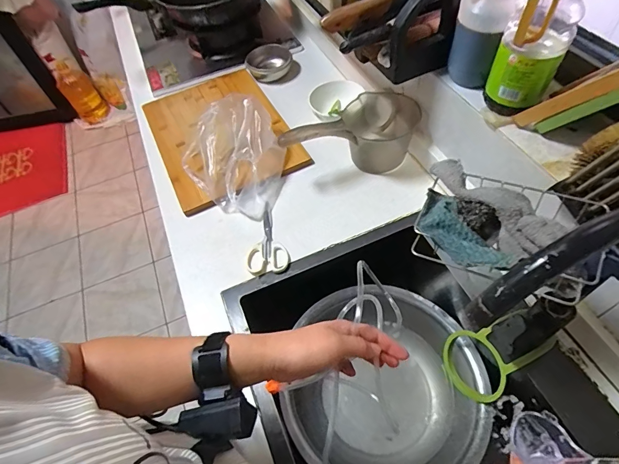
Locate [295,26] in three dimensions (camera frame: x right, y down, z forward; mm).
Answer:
(-43, -619, 1136)

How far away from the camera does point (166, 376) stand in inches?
14.49

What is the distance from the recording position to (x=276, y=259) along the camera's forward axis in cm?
68.3

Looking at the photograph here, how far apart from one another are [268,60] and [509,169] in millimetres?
704

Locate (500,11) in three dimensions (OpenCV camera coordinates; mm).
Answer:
(268, -310, 531)

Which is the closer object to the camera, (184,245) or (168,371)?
(168,371)

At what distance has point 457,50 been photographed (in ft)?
1.976

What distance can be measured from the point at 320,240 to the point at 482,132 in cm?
32.4

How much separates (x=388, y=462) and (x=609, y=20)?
2.003 meters

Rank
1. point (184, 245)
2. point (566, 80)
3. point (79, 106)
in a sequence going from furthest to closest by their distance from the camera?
point (79, 106) → point (184, 245) → point (566, 80)

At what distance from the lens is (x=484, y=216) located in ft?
1.390

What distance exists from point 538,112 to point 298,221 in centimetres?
42.5

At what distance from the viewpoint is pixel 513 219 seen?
0.414m

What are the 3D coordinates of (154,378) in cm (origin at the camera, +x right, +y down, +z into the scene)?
(-15.0, 14.2, 36.6)

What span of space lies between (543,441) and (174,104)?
0.982 metres

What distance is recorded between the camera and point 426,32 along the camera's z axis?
65.9 centimetres

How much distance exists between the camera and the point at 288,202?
76.6cm

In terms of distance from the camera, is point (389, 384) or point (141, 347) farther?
point (389, 384)

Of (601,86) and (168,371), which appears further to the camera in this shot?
(601,86)

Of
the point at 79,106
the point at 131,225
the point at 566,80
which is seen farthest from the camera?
the point at 79,106

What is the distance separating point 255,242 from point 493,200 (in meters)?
0.427

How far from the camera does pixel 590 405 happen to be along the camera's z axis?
519mm

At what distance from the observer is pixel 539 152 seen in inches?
21.38
